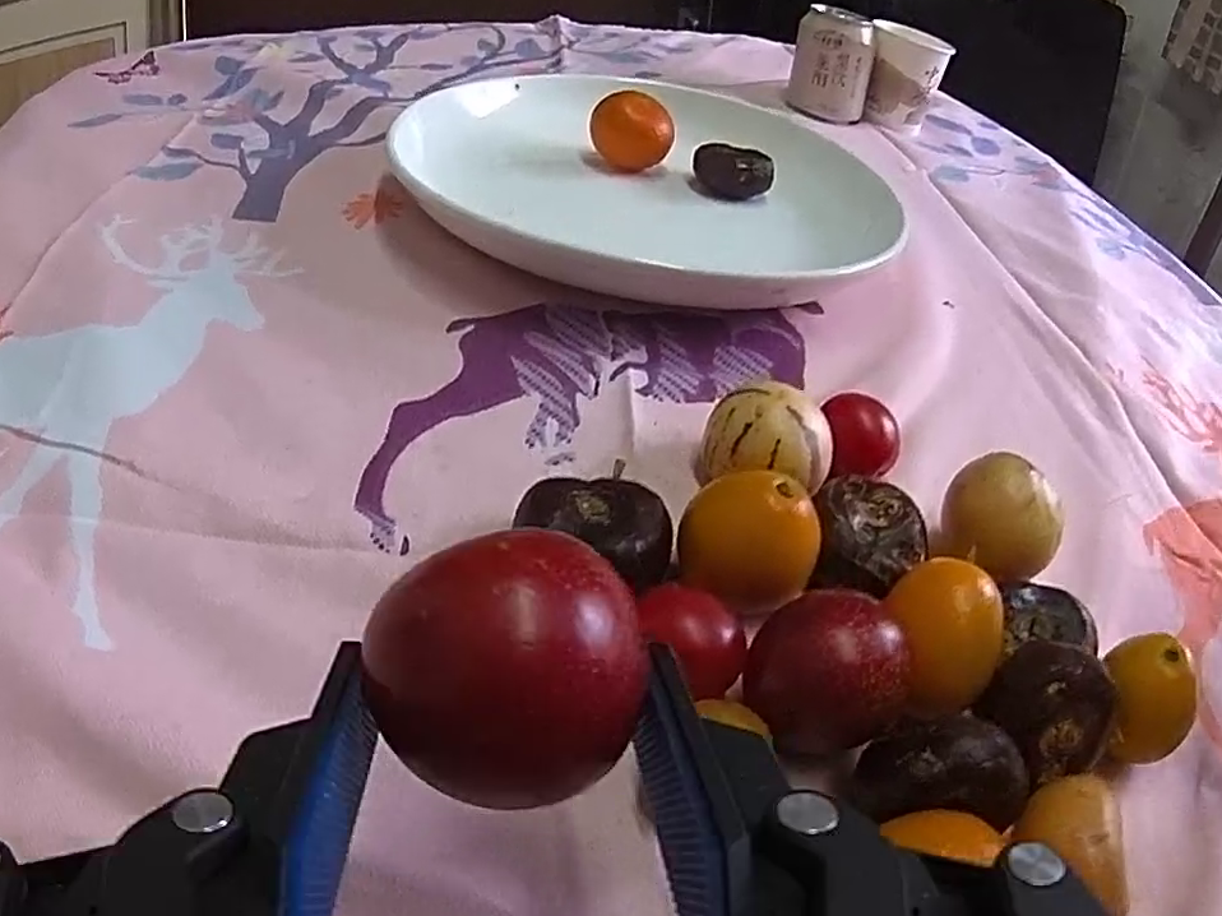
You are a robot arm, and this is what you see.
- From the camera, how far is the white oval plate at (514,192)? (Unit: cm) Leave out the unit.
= 36.9
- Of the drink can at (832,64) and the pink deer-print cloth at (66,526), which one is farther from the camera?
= drink can
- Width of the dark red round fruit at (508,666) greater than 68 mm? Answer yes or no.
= no
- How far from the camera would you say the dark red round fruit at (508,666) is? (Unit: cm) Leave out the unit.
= 9.6
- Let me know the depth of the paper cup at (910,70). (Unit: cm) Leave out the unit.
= 50.3
